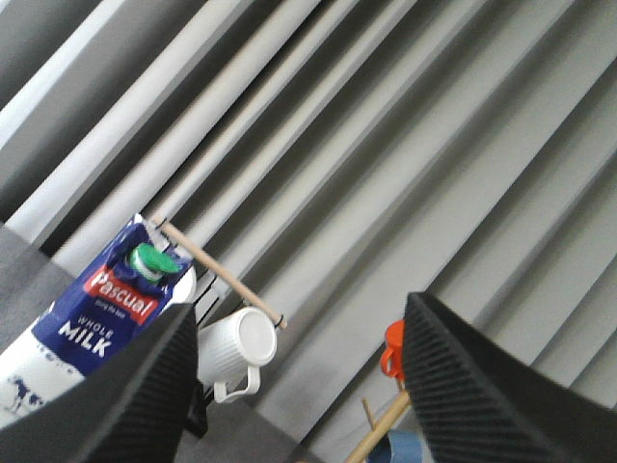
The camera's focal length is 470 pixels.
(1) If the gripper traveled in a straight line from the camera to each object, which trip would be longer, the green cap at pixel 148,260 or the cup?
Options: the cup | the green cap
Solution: the cup
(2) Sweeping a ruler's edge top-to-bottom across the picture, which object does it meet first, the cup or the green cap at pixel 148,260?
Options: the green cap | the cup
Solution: the green cap
